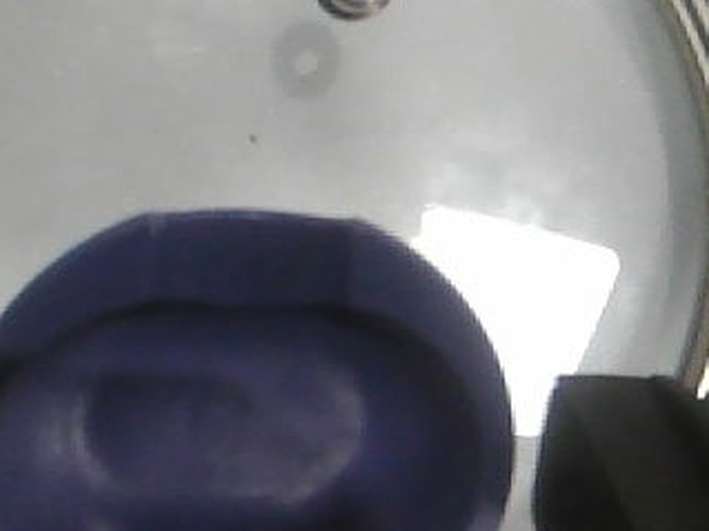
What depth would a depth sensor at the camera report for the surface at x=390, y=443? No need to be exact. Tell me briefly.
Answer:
From the lens, the surface at x=390, y=443 is about 5 in away.
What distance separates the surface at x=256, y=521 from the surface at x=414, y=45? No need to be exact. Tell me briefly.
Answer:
The surface at x=256, y=521 and the surface at x=414, y=45 sit about 3 in from each other.
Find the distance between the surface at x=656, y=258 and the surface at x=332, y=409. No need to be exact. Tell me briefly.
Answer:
The distance of the surface at x=656, y=258 from the surface at x=332, y=409 is about 3 in.
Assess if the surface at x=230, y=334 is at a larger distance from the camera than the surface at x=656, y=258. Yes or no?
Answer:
No.
